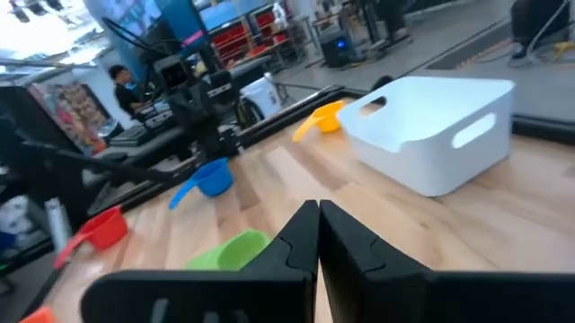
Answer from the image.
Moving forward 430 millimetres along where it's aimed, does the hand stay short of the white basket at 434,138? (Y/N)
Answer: N.
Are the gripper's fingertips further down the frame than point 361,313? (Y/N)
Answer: N.
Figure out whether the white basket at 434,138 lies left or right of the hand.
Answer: Right.
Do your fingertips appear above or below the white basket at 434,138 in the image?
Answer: Below.
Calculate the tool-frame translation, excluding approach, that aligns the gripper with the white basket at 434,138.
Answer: Right: 129 millimetres / down: 21 millimetres.
